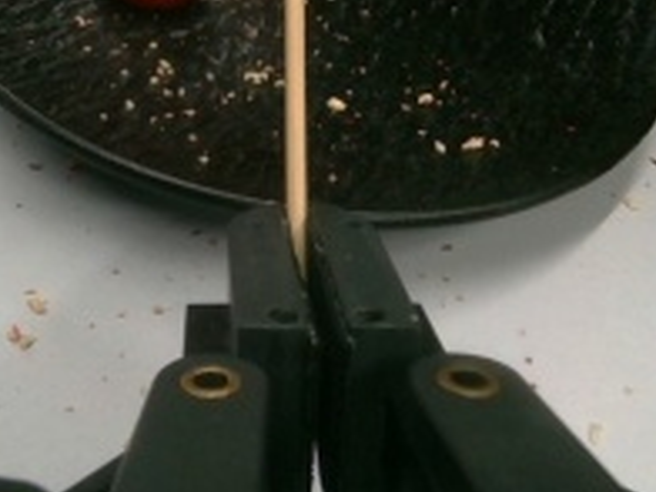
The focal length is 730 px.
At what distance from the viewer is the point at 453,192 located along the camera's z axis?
0.156m

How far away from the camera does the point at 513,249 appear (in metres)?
0.180

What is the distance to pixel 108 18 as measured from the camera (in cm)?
18.2

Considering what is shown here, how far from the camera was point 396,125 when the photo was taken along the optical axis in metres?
0.179

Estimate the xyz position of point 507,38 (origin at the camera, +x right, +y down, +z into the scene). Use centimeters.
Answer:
(5.0, -5.9, 21.3)

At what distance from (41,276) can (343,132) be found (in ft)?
0.252

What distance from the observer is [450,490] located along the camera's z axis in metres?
0.064

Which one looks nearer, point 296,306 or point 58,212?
point 296,306

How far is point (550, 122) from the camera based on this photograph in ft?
0.606

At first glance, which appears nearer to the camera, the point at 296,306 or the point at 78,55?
the point at 296,306

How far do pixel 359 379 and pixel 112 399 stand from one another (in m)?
0.072

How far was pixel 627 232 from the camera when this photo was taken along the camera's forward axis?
0.192m

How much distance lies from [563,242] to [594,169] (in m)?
0.023

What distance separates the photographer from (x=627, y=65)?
0.664 ft

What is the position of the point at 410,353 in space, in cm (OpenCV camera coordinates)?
(0.8, 1.1, 7.9)

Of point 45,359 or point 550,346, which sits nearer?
point 45,359

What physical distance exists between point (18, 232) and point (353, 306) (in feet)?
0.322
